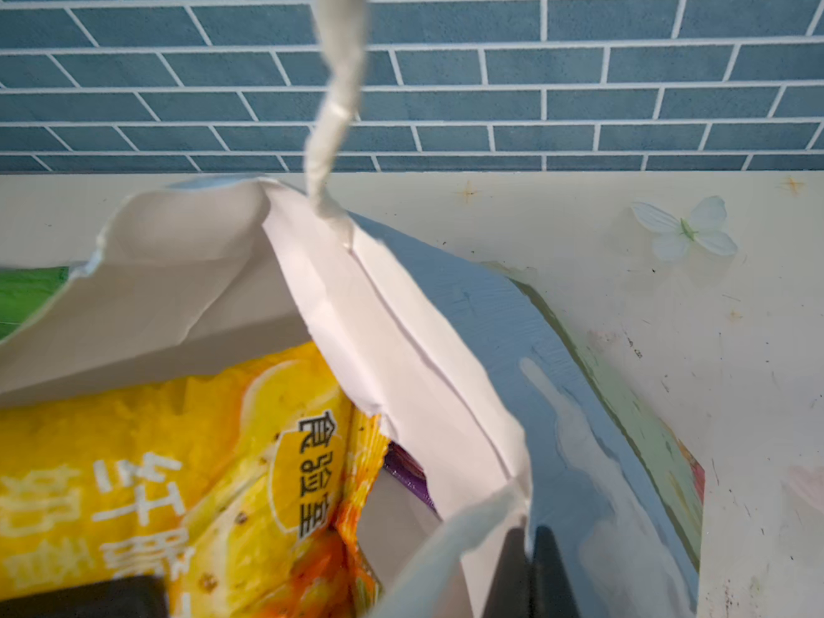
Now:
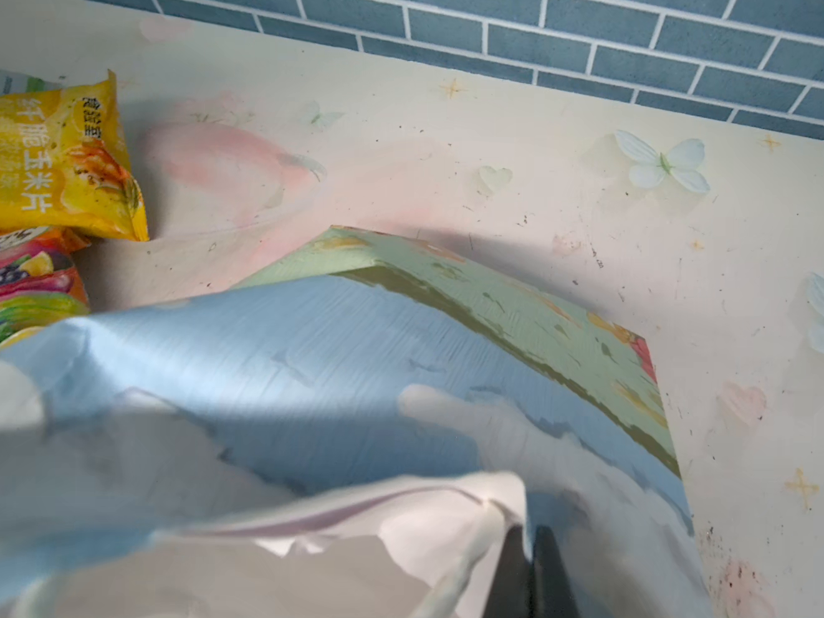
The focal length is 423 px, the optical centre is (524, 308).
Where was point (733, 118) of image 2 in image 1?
[749, 165]
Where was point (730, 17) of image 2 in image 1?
[731, 78]
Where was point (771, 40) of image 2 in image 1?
[777, 90]
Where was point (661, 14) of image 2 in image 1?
[660, 88]
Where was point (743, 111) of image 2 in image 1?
[758, 155]
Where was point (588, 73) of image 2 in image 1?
[595, 150]
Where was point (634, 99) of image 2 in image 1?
[645, 166]
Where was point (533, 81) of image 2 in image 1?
[543, 166]
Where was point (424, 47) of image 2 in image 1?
[435, 155]
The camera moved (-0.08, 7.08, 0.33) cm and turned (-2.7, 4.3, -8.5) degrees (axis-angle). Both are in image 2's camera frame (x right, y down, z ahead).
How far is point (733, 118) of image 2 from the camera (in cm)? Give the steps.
In image 1: (749, 165)
Lens distortion: small, but non-square pixels can throw off triangulation
Estimated depth ≈ 52.0 cm
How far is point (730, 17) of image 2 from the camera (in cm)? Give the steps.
In image 1: (731, 78)
Lens distortion: small, but non-square pixels can throw off triangulation
Estimated depth ≈ 42.9 cm
